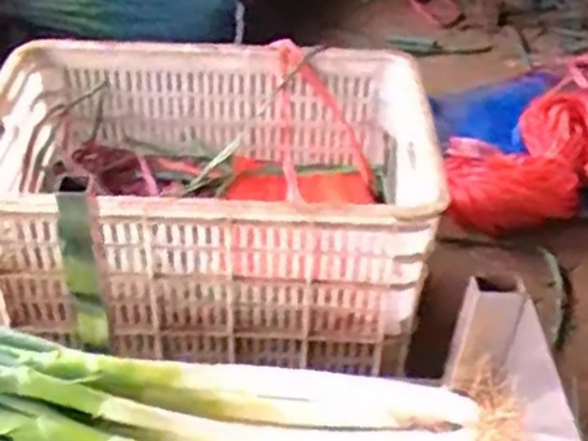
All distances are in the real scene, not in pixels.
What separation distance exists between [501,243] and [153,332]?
0.53 meters

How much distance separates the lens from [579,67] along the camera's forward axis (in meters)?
1.49

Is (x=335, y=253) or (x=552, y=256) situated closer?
(x=335, y=253)

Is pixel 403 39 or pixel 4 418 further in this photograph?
pixel 403 39

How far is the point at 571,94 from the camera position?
1377mm

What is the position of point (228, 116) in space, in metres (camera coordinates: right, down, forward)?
(-0.088, -0.139, 1.081)

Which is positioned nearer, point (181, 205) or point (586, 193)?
point (181, 205)

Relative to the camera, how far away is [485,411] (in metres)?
0.70

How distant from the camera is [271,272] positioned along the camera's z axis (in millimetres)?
841

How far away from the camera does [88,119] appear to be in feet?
3.51

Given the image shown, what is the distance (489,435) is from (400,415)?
3.02 inches

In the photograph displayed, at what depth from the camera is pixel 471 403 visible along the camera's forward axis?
697 millimetres

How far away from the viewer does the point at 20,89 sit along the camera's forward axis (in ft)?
3.25

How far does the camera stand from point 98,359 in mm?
669

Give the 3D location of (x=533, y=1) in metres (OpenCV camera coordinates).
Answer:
(0.515, -0.469, 1.747)

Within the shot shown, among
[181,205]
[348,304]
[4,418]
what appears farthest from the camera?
[348,304]

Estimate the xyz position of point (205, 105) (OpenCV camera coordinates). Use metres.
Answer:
(-0.117, -0.153, 1.062)

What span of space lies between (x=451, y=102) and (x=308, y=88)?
0.52 metres

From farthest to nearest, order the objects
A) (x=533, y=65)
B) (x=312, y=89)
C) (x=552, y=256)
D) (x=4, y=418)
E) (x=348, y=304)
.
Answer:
(x=533, y=65) → (x=552, y=256) → (x=312, y=89) → (x=348, y=304) → (x=4, y=418)

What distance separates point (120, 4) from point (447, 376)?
41.74 inches

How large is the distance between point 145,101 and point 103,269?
29.9 cm

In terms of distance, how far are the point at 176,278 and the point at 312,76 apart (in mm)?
329

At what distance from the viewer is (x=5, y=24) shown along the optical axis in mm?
1560
